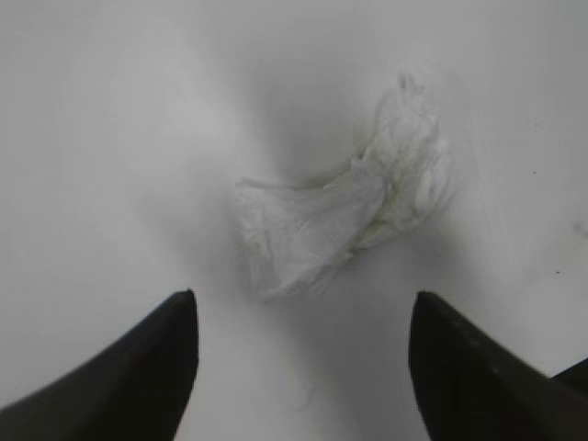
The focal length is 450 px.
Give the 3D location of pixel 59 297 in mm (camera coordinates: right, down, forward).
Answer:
(-112, 43, 215)

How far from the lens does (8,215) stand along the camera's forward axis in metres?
0.205

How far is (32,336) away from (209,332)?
8.3 centimetres

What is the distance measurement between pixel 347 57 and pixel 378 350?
0.147m

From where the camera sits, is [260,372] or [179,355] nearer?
[179,355]

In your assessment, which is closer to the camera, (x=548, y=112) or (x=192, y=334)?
(x=192, y=334)

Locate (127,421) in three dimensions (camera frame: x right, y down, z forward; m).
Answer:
(-0.028, 0.036, 0.076)

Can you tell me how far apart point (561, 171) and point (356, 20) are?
0.405 ft

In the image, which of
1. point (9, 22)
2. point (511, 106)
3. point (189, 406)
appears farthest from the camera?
point (189, 406)

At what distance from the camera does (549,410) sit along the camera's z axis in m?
0.068

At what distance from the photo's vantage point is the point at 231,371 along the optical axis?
0.759ft

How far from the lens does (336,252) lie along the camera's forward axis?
204mm

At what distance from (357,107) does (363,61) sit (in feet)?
0.066

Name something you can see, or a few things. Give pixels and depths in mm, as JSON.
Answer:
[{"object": "loose wad", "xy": [344, 211], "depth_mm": 202}]

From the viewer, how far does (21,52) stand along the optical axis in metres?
0.192

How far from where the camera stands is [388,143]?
0.669 ft

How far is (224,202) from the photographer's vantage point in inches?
8.34

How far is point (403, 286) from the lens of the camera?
22.9cm
